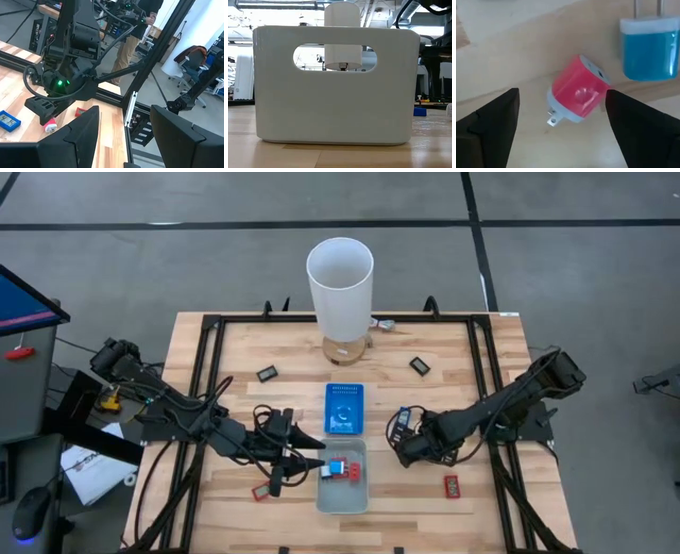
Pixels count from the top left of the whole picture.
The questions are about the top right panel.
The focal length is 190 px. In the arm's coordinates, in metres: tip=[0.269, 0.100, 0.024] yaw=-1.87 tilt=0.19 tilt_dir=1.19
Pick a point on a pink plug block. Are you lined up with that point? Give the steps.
Pink plug block: pixel (579, 93)
Spot straight below the gripper: (565, 89)
Gap right in the image ≈ 0.009 m
Gap up in the image ≈ -0.001 m
Image right, in the arm's axes = (cos(yaw), sin(yaw)) = (cos(-1.87), sin(-1.87)) = (-0.295, -0.956)
Image up, in the arm's axes = (-sin(yaw), cos(yaw)) = (0.956, -0.295)
Move = gap right × image right + gap up × image up = 0.009 × (-0.295, -0.956) + (-0.001) × (0.956, -0.295) = (-0.004, -0.008) m
Goal = tip + move = (0.269, 0.100) + (-0.004, -0.008) = (0.265, 0.092) m
Distance to move = √((-0.004)² + (-0.008)²) = 0.009 m
Lined up (within 0.02 m)? 0.009 < 0.02, so yes
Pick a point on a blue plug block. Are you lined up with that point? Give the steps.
Blue plug block: pixel (650, 46)
Spot straight below the gripper: (565, 89)
Gap right in the image ≈ 0.045 m
Gap up in the image ≈ 0.030 m
Image right, in the arm's axes = (cos(yaw), sin(yaw)) = (cos(-1.87), sin(-1.87)) = (-0.295, -0.956)
Image up, in the arm's axes = (-sin(yaw), cos(yaw)) = (0.956, -0.295)
Move = gap right × image right + gap up × image up = 0.045 × (-0.295, -0.956) + 0.030 × (0.956, -0.295) = (0.015, -0.052) m
Goal = tip + move = (0.269, 0.100) + (0.015, -0.052) = (0.284, 0.048) m
Distance to move = √(0.015² + (-0.052)²) = 0.054 m
Lined up (within 0.02 m)? 0.054 ≥ 0.02, so no
